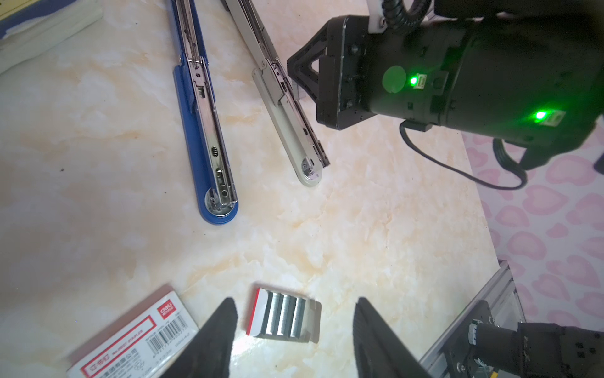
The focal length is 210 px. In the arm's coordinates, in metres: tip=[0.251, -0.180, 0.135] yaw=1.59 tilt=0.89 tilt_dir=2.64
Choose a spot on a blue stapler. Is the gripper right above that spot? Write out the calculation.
Blue stapler: pixel (202, 131)
Going straight down, the gripper lands at: (219, 280)
Gap right in the picture ≈ -0.033 m
Gap up in the picture ≈ 0.124 m
Picture right, in the arm's axes = (cos(yaw), sin(yaw)) = (cos(1.59), sin(1.59)) = (-0.019, 1.000)
Picture up, in the arm's axes = (-sin(yaw), cos(yaw)) = (-1.000, -0.019)
Move = gap right * picture right + gap up * picture up = -0.033 * (-0.019, 1.000) + 0.124 * (-1.000, -0.019) = (-0.123, -0.035) m
Goal = tip + move = (0.251, -0.180) + (-0.123, -0.035) = (0.128, -0.215) m
Distance to move = sqrt((-0.123)^2 + (-0.035)^2) = 0.128 m
Lined up (within 0.02 m)? 0.128 >= 0.02, so no
